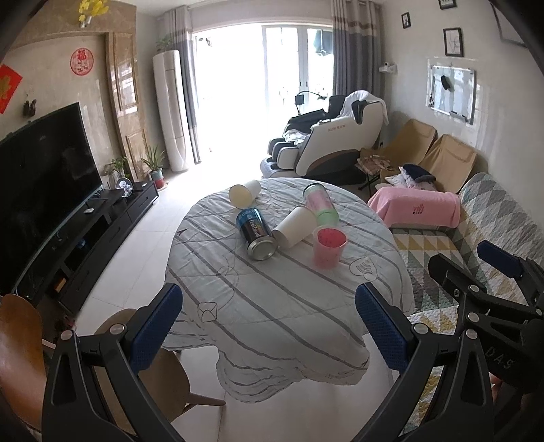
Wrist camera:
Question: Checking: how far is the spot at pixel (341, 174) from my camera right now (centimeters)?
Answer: around 207.6 centimeters

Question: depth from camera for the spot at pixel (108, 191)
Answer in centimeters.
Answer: around 151.1 centimeters

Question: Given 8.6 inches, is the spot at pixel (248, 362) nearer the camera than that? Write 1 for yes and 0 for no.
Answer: 0

